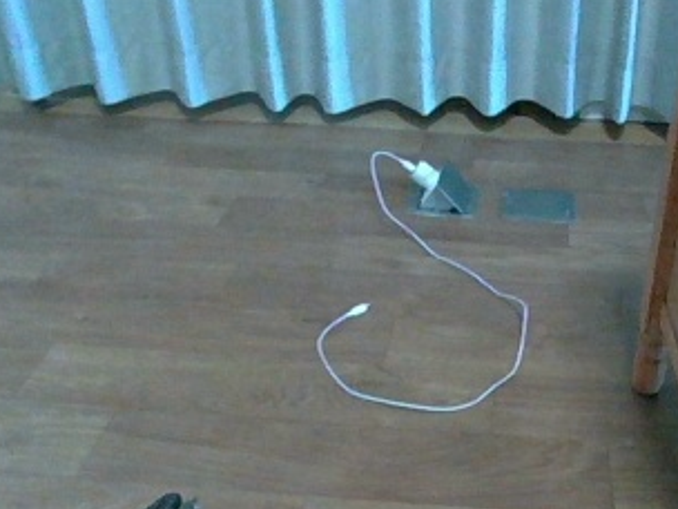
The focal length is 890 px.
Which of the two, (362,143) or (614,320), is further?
(362,143)

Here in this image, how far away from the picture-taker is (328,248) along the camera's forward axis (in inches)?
54.39

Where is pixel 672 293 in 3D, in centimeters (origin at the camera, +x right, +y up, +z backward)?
(35.0, -4.0, -89.9)

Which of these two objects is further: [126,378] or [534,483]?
[126,378]

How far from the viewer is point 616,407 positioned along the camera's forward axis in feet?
3.209

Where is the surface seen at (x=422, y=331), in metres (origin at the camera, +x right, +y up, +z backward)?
(0.109, -0.100, -1.149)

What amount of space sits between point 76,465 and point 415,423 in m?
0.358

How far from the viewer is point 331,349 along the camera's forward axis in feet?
3.679

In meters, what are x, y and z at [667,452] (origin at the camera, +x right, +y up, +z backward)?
(0.350, -0.210, -0.898)

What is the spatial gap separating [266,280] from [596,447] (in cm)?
56.2

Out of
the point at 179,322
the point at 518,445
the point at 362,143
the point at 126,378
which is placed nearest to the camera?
the point at 518,445

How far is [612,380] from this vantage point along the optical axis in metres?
1.025

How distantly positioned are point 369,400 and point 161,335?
12.01 inches

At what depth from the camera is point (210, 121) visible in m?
1.953

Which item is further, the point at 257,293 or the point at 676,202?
the point at 257,293

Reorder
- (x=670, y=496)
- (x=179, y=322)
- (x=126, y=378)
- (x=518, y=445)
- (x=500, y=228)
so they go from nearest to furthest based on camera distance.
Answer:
(x=670, y=496) → (x=518, y=445) → (x=126, y=378) → (x=179, y=322) → (x=500, y=228)

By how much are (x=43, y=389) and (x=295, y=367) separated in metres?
0.289

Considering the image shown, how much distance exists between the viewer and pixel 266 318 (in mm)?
1198

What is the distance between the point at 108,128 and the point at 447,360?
1.096m

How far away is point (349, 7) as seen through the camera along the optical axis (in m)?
1.804

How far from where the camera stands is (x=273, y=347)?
44.64 inches

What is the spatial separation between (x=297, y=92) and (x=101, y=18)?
39.2cm

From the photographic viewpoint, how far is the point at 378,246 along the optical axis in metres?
1.383
